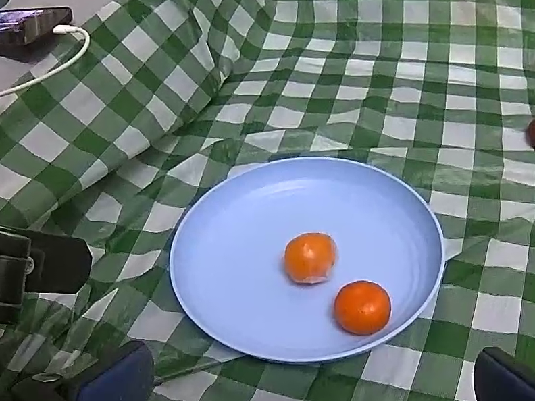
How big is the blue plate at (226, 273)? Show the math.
Physical size ≈ 19.8 cm
Opposite edges: (169, 260), (444, 260)
Size in the image = 444 − 169 = 275 px
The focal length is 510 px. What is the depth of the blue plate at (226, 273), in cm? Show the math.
Distance = focal length × physical size ÷ size in the image = 510 × 19.8 ÷ 275 = 36.7 cm
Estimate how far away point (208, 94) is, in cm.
53.8
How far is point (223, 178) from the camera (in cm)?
45.9
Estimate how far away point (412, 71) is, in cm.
57.9
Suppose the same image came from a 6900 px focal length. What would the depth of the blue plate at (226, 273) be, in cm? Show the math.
Distance = focal length × physical size ÷ size in the image = 6900 × 19.8 ÷ 275 = 496.8 cm
